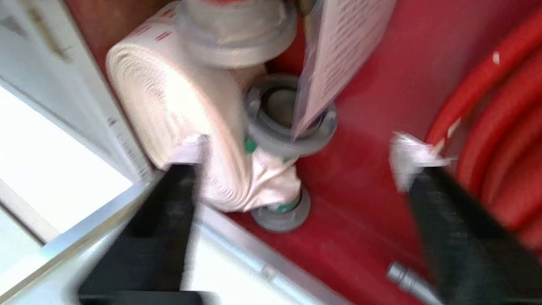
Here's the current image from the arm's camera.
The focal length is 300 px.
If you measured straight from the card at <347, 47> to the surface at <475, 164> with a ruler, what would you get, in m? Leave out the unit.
0.125
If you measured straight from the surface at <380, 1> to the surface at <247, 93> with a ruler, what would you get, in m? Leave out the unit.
0.167
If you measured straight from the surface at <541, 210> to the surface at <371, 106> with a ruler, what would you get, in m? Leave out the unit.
0.203
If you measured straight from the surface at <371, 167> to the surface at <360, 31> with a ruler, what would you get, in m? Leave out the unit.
0.248
